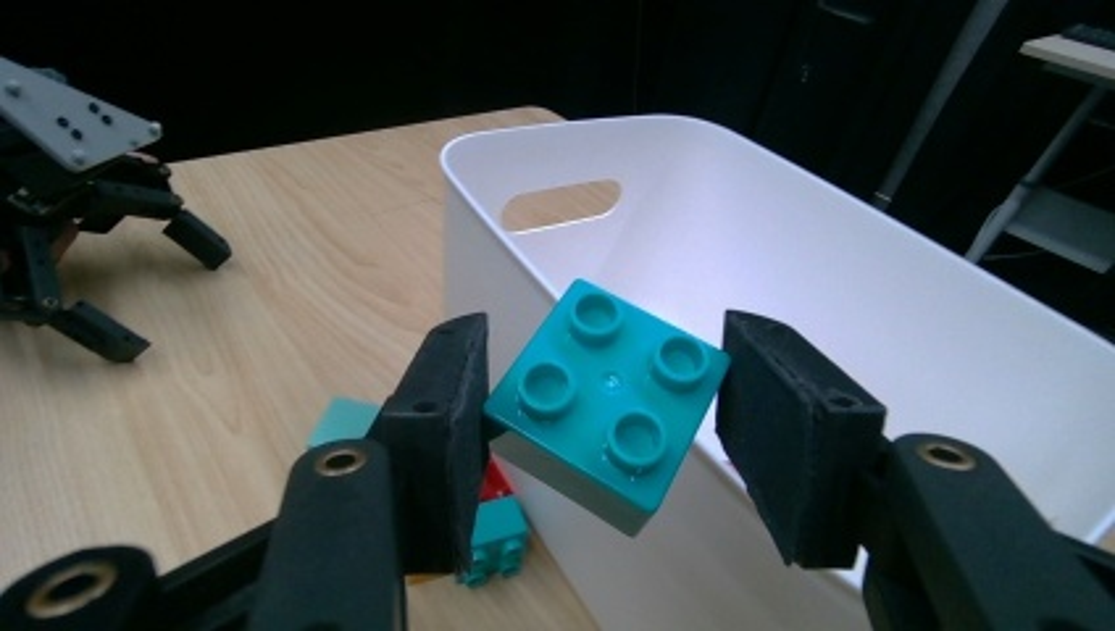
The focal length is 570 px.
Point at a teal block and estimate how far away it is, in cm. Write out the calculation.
Location: (608, 385)
Edge pixels: (553, 488), (648, 315)
Size in the image = √((648 - 553)² + (488 - 315)²) = 197 px
Real size ≈ 3.2 cm
Depth = focal length · real size / size in the image = 570 · 3.2 / 197 = 9.3 cm
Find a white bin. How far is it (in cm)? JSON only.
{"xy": [729, 232], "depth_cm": 34.4}
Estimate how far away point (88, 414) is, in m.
0.294
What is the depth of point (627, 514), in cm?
8.7
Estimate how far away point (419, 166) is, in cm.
55.9
